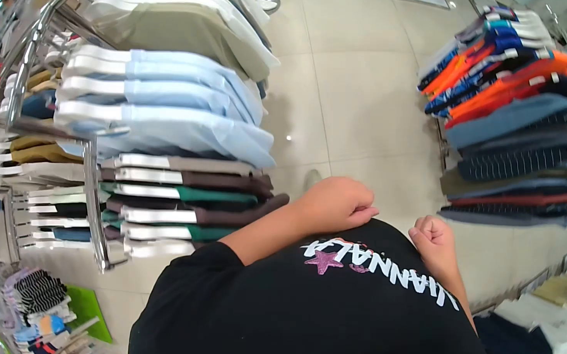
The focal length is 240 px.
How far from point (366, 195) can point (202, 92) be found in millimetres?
308

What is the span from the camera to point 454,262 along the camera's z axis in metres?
0.308

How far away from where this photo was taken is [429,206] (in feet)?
4.605

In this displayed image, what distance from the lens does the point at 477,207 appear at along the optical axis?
0.773 m

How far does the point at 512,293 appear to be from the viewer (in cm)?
138.3

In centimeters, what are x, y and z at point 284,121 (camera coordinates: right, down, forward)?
(0.2, -37.4, 158.9)

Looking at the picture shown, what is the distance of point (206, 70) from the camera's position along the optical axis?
36.1 cm

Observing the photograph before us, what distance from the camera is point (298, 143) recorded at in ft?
5.071

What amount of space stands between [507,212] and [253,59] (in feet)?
3.290

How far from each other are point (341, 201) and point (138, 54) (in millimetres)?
407

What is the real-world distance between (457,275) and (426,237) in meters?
0.104

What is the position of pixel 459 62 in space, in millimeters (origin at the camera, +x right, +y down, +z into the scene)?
(822, -577, 818)

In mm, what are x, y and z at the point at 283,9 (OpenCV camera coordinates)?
(-37, -1480, 1716)

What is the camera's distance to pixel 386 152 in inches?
58.41

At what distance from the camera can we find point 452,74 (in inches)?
36.15

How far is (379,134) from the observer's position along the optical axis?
58.01 inches
